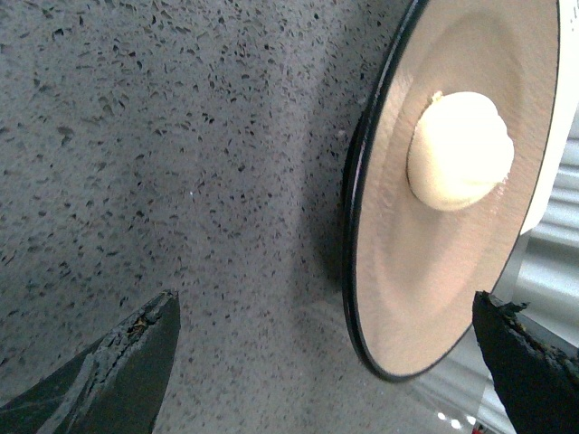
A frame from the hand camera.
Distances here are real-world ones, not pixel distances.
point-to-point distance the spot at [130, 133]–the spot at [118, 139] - 0.4 cm.
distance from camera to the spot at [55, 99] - 9.2 cm.
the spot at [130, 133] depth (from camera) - 10.7 cm.
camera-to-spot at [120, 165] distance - 10.8 cm.
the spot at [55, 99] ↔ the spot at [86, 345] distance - 7.5 cm.
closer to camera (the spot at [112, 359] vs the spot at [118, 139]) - The spot at [112, 359].
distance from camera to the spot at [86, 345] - 11.5 cm.
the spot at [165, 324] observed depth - 8.8 cm.
